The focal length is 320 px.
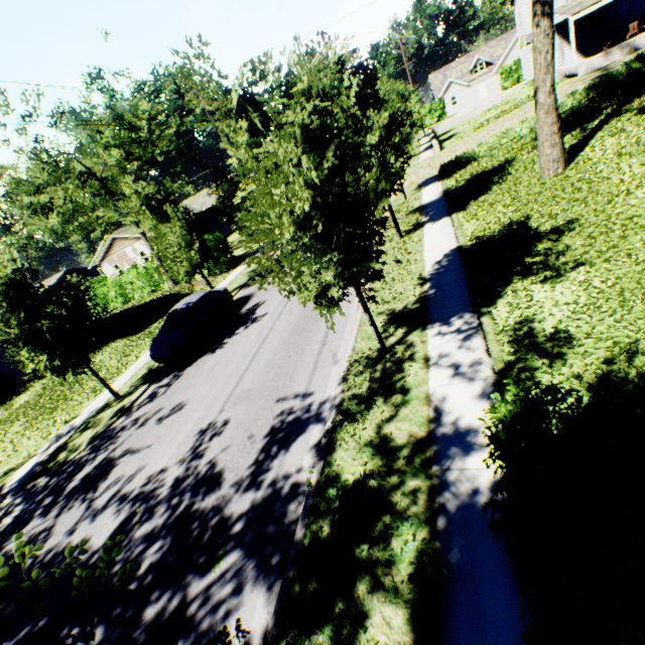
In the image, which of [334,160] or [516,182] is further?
[516,182]

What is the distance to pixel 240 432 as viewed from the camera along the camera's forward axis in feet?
25.6

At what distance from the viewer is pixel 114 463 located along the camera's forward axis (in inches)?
359

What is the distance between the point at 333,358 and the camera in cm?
880

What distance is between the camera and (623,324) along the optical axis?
5.41 meters

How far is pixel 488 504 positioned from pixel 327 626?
2.70m

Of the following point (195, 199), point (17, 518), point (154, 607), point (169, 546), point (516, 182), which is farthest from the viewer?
point (195, 199)

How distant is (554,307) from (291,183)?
5696mm

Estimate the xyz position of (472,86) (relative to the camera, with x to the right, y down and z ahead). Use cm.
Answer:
(2812, -4440, 6059)

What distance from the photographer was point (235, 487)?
6.43 meters

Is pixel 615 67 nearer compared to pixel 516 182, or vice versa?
pixel 516 182

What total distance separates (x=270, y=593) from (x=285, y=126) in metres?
6.95

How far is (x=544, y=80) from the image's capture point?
10.4 meters

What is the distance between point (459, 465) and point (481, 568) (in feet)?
4.30

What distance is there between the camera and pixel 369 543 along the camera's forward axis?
14.4ft

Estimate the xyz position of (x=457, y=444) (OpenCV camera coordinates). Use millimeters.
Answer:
(2094, 1906, 5020)

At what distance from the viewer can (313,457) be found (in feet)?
20.4

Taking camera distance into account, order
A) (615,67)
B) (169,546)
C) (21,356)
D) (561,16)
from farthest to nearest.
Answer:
(561,16)
(615,67)
(21,356)
(169,546)

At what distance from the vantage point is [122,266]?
133 feet

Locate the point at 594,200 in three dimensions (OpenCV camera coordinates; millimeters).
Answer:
(7527, -3393, 8938)

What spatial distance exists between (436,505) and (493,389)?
2.26 metres

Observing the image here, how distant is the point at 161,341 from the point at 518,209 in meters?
14.6

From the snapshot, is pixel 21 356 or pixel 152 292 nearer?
pixel 21 356
